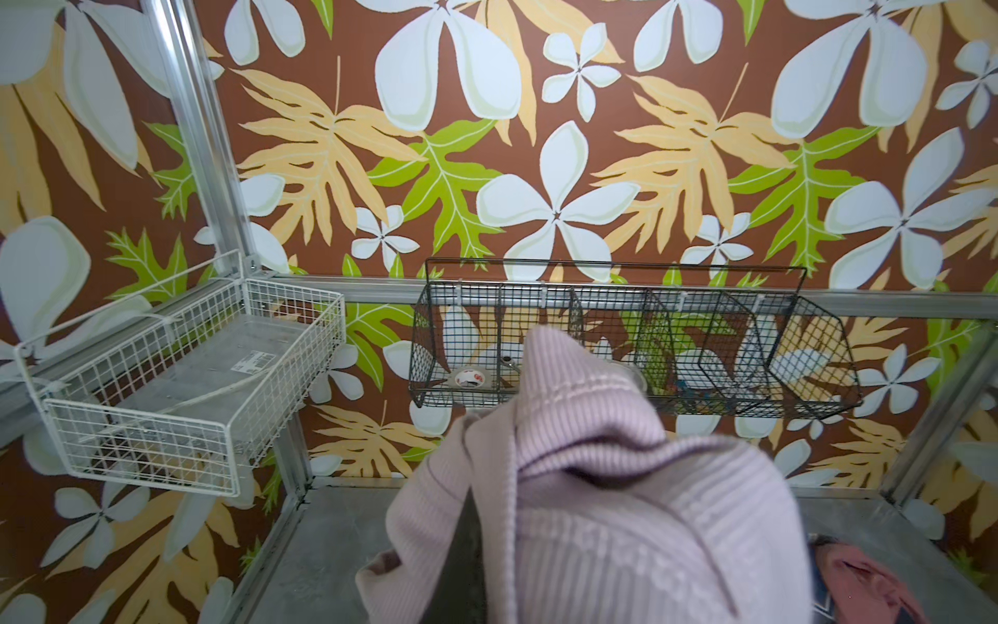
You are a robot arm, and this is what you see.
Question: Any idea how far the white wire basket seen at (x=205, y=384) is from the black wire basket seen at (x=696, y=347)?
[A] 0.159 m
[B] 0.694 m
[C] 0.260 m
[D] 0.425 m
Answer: [B] 0.694 m

